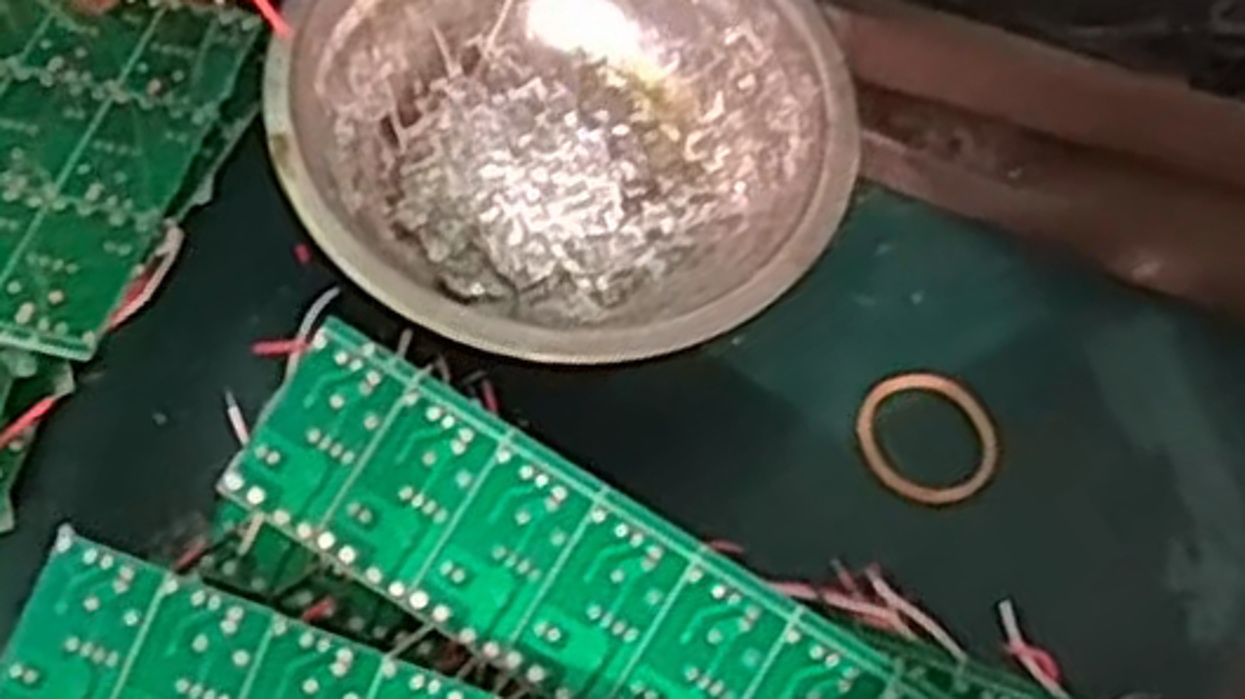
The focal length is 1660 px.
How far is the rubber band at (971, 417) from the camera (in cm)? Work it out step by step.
Endpoints: (854, 439), (1000, 440)
True size ≈ 3.3 cm
Apparent size = sqrt((1000 - 854)^2 + (440 - 439)^2) = 146 px
Depth = focal length * true size / apparent size = 1660 * 3.3 / 146 = 37.5 cm
